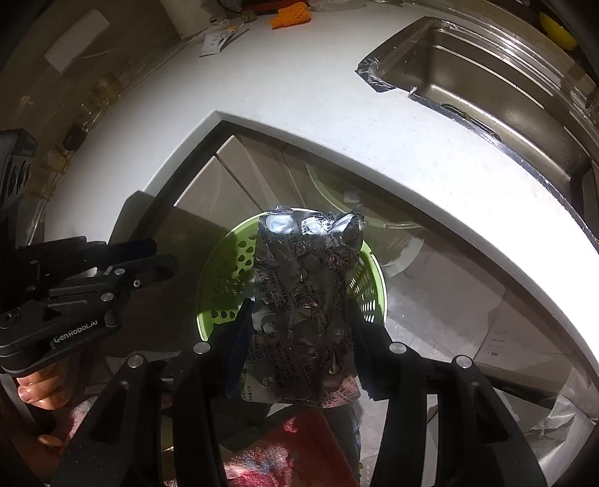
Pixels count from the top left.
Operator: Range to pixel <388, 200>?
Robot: roughly 18.5 cm
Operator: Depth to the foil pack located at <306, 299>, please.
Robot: roughly 11.3 cm
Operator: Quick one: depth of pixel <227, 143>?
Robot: roughly 26.7 cm
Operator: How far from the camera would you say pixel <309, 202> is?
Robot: roughly 34.1 cm
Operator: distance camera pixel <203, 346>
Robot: roughly 7.6 cm
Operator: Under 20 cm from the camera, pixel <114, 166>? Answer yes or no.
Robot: no
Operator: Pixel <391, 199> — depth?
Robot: roughly 17.9 cm
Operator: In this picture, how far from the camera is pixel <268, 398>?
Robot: roughly 9.7 cm
